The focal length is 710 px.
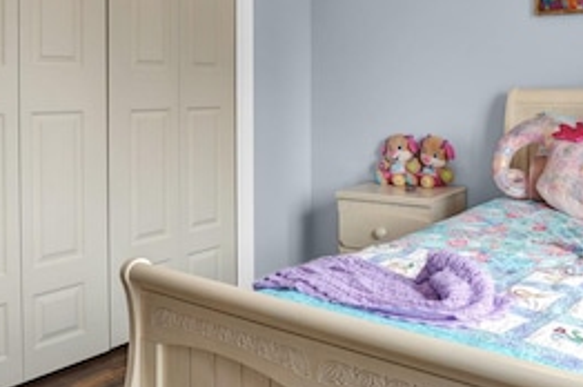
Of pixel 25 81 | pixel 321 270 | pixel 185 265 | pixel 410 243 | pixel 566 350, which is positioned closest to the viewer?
pixel 566 350

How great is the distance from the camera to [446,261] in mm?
1704

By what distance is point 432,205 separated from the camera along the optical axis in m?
3.00

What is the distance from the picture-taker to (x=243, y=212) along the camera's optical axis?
3580 mm

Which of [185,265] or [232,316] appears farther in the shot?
[185,265]

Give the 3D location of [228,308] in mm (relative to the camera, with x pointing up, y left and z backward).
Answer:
(-206, 110, -1392)

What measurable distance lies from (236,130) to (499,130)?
4.13 feet

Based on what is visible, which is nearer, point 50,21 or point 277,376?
point 277,376

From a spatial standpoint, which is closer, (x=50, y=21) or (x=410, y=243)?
(x=410, y=243)

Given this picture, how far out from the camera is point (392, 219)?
10.2 ft

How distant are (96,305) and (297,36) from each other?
1638mm

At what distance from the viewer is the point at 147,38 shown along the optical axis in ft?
10.1

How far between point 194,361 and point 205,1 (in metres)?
2.12

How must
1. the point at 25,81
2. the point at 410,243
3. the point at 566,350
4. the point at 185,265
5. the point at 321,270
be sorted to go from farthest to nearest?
the point at 185,265
the point at 25,81
the point at 410,243
the point at 321,270
the point at 566,350

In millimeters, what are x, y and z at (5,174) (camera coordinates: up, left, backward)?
(85, 1000, -2720)

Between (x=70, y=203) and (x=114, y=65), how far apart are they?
1.87ft

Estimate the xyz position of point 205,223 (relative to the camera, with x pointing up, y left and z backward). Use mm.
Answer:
(-125, 381, -3438)

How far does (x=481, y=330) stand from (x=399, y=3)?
7.75 feet

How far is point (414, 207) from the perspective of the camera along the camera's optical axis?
3.03 metres

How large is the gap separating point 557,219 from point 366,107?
147cm

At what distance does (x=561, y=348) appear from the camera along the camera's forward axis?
1.28m

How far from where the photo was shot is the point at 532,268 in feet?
5.97

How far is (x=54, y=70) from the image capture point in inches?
110
